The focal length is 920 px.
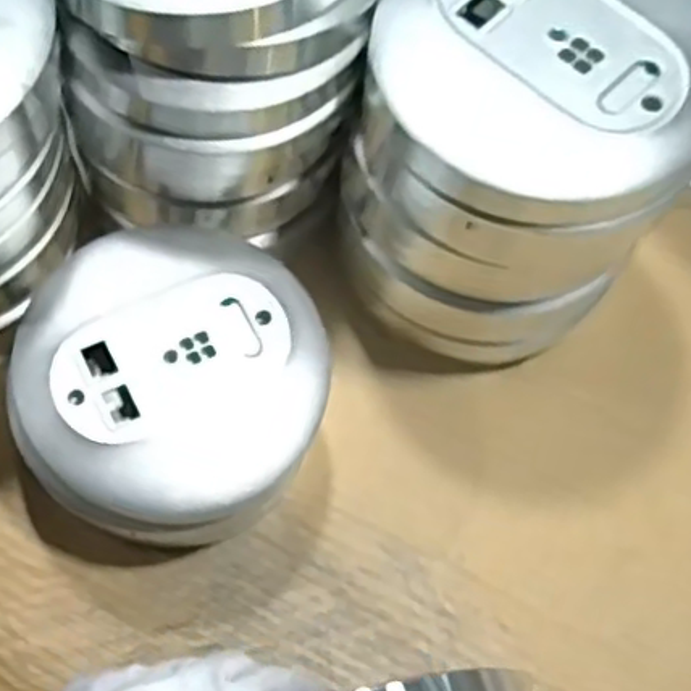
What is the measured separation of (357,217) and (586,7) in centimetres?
11.8

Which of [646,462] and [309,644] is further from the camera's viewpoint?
[646,462]

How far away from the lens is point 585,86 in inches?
15.14

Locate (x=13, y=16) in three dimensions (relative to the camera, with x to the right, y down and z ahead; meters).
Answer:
(-0.124, -0.121, 0.350)

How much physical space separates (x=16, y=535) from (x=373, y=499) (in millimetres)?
172

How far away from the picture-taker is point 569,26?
39.5 cm

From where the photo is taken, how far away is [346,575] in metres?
0.428

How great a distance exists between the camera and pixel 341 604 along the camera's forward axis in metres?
0.422

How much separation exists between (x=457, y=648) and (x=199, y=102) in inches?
10.26

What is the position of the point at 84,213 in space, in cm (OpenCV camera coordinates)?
(-13.4, -6.7, 47.3)

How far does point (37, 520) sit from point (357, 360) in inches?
6.96

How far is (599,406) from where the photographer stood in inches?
19.14

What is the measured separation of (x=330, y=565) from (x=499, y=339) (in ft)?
0.453

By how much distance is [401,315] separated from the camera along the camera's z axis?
47.7 centimetres

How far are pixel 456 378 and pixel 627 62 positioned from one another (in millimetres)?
158

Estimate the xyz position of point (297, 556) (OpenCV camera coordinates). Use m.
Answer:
(-0.022, 0.100, 0.431)

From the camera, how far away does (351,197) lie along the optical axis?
0.445 meters

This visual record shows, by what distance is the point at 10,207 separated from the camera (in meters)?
0.383

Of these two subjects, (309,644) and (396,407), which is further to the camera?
(396,407)

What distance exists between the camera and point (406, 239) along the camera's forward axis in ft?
1.445
